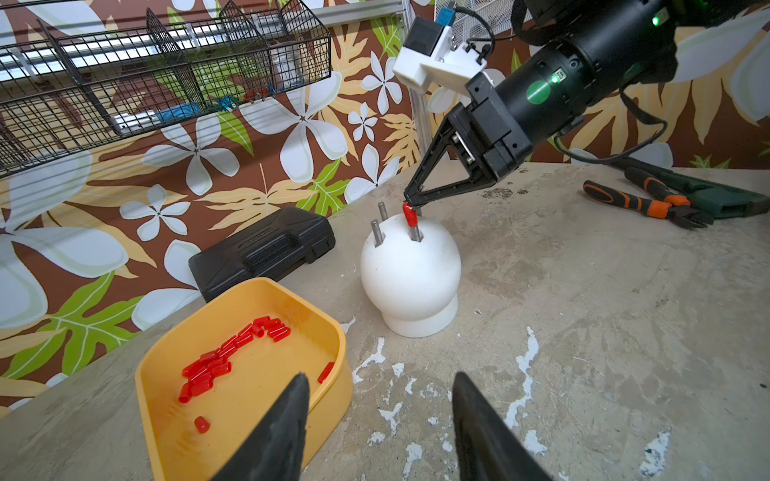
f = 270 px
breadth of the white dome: 10.9cm
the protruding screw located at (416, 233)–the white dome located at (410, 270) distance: 3.6cm
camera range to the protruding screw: 27.5cm
